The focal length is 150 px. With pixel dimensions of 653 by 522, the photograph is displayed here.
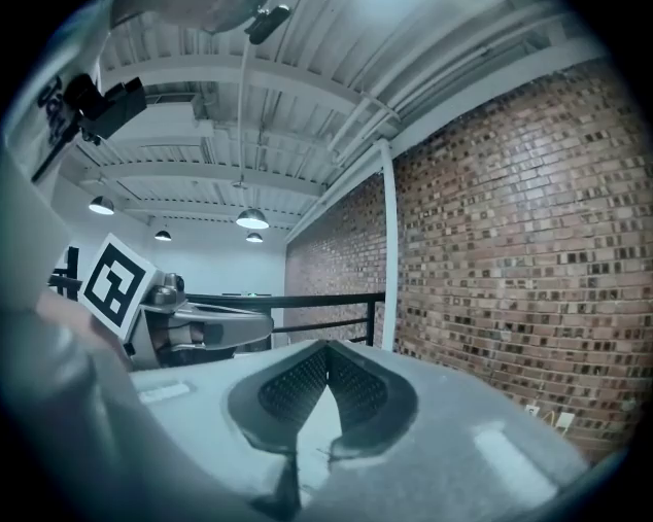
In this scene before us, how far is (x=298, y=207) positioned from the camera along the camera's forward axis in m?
4.300

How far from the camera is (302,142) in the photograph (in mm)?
1707

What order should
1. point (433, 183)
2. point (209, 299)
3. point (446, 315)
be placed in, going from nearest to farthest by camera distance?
point (209, 299) < point (446, 315) < point (433, 183)

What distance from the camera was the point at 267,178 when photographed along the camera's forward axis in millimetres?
2576

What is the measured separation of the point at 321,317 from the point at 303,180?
104.47 inches

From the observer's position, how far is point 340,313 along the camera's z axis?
220.8 centimetres

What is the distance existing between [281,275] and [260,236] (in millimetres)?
1584

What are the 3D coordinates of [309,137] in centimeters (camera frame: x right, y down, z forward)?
(-23.0, -166.4, 178.0)

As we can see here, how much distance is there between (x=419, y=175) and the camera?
1.161 meters

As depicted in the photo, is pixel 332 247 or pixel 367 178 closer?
pixel 367 178

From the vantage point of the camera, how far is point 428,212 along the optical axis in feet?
3.578

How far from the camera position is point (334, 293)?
7.902ft

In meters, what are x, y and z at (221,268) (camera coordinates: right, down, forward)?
(-3.483, 0.235, 4.653)

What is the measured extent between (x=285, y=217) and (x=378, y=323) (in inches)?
164.79

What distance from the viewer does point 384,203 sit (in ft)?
5.096

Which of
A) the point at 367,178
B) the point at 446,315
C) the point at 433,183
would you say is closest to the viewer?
the point at 446,315

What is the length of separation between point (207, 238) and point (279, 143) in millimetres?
4249

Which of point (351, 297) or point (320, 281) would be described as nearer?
point (351, 297)

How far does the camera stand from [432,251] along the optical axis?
1058mm

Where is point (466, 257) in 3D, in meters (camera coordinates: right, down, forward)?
(0.914, -0.022, 0.822)

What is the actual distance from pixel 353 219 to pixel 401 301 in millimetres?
1248

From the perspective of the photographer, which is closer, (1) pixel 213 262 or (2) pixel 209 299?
(2) pixel 209 299

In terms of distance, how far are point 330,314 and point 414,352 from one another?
5.135 ft
